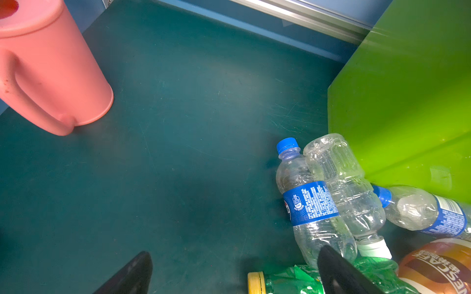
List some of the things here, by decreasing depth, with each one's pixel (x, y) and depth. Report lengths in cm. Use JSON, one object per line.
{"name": "clear plastic bottle", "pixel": [353, 196], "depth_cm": 20.8}
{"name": "clear plastic bottle", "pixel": [316, 221], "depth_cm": 19.2}
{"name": "green plastic bottle", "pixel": [298, 279], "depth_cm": 17.2}

